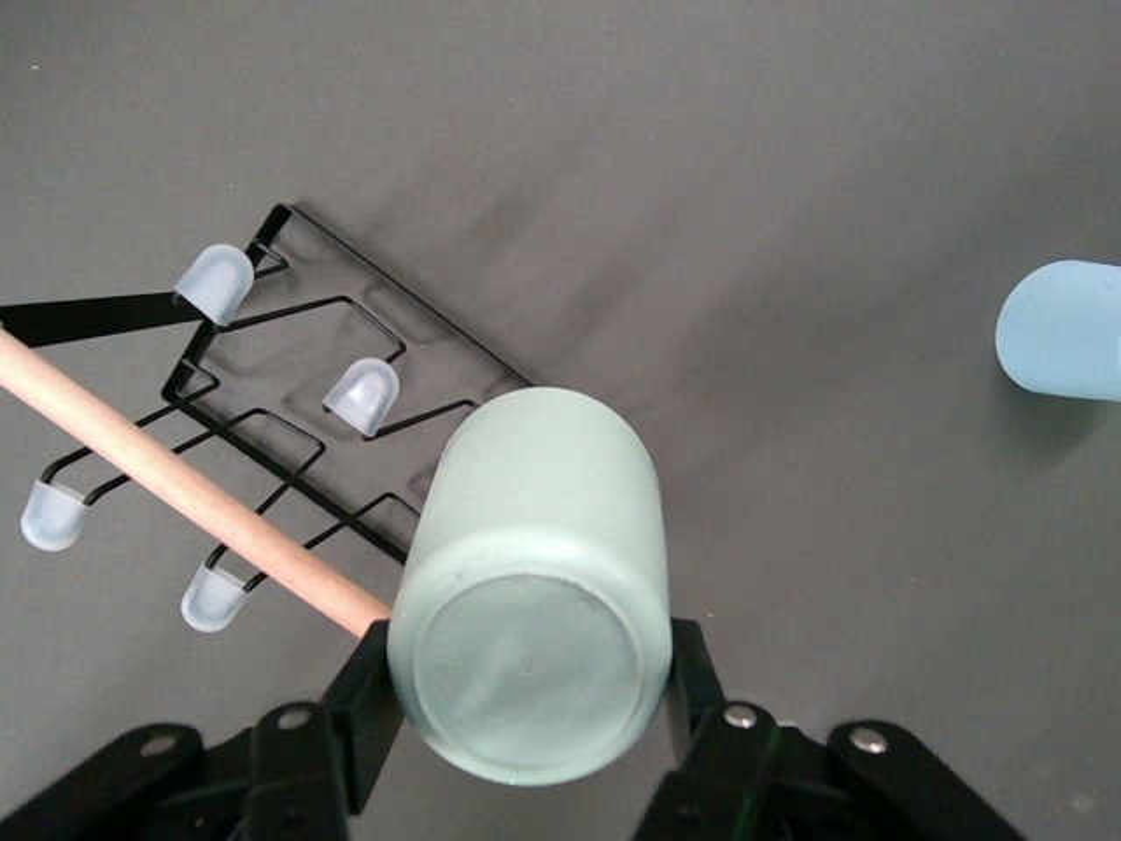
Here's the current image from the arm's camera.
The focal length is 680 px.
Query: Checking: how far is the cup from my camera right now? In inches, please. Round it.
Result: 5
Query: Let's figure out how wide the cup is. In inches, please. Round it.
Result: 2
